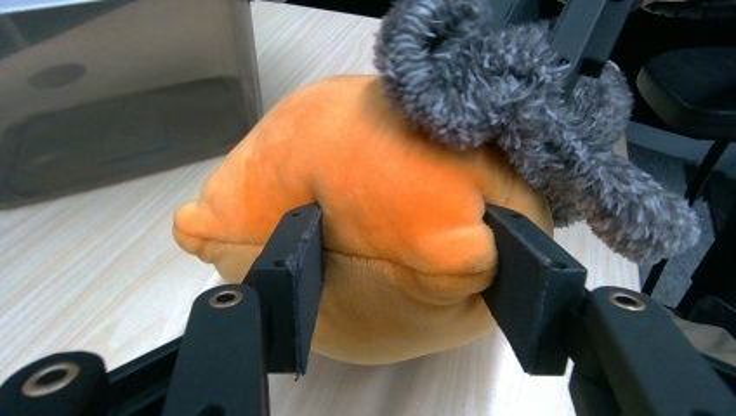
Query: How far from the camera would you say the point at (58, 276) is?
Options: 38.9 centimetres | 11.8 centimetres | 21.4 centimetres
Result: 21.4 centimetres
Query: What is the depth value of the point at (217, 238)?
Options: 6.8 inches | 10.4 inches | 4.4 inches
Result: 4.4 inches
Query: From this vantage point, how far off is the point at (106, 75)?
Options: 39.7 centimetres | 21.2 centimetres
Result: 21.2 centimetres
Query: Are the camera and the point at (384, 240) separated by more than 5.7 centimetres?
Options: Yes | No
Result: Yes
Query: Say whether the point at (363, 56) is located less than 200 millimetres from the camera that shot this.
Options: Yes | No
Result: No
